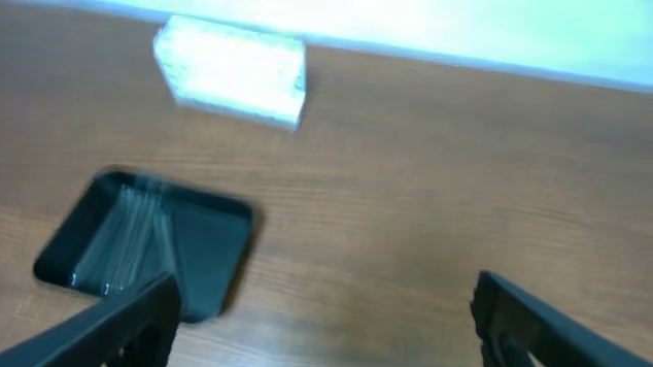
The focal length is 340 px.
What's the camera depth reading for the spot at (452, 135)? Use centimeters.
46.6

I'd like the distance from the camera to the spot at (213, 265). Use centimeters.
35.8

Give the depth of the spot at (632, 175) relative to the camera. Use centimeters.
44.5

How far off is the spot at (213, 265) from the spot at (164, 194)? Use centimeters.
10.8

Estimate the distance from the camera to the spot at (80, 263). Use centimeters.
34.7

